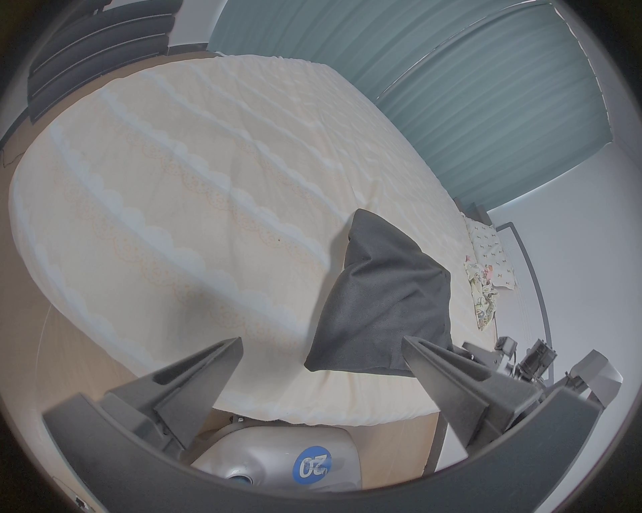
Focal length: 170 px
Input: Which is the far one, pixel (x=400, y=393) or pixel (x=274, y=412)?
Output: pixel (x=400, y=393)
Input: What depth would a depth sensor at the camera report for pixel (x=226, y=143)? (in mm)
Output: 157 mm
Input: Hey, which is nearer the camera, pixel (x=472, y=299) or pixel (x=383, y=268)?
Output: pixel (x=383, y=268)
Input: Are the camera and pixel (x=455, y=150) separated by more than 630 mm? (yes/no)
Output: yes
Input: Quick one: depth of pixel (x=175, y=147)? (in mm)
Output: 120 mm
